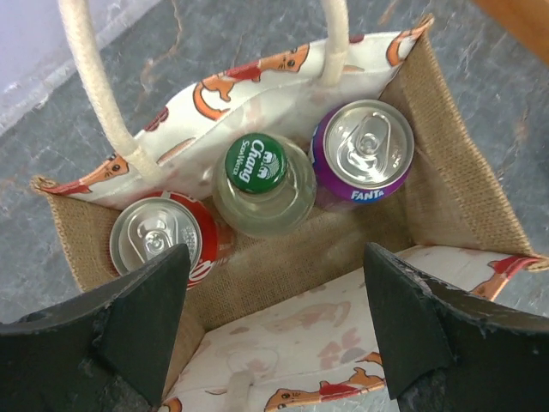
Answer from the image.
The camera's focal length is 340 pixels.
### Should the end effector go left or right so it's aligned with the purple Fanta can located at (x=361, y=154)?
right

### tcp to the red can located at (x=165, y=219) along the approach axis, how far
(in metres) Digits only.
0.037

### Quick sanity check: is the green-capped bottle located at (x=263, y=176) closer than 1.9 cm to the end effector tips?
no

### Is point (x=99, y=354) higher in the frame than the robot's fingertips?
no

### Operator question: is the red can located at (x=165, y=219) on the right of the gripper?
no

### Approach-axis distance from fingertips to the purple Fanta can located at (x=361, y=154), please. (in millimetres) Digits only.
68

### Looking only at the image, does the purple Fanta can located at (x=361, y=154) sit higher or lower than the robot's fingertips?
higher

